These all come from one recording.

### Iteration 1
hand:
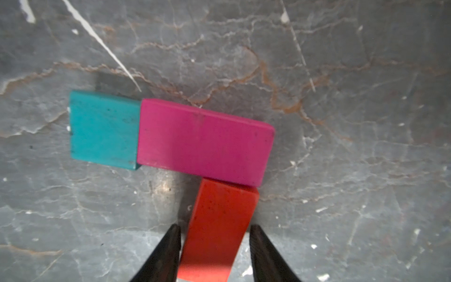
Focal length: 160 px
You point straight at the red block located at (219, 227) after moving 0.0cm right and 1.5cm up.
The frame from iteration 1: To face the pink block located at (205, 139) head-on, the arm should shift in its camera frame up.

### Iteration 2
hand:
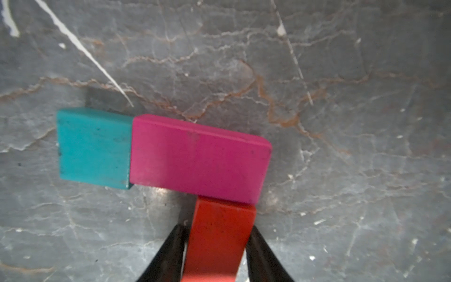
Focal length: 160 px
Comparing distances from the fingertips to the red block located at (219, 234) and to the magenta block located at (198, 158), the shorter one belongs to the red block.
